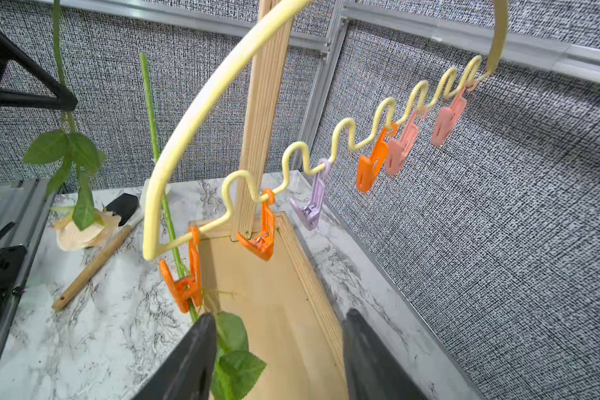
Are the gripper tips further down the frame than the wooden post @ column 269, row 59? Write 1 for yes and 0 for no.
1
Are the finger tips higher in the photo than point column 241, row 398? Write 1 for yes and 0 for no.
1
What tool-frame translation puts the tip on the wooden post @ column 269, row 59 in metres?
0.016 m left, 0.104 m up, 0.329 m forward
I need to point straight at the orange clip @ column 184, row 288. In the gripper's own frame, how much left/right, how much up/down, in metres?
0.073 m left, 0.050 m down
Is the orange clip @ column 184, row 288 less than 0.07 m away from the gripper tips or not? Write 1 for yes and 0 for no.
0
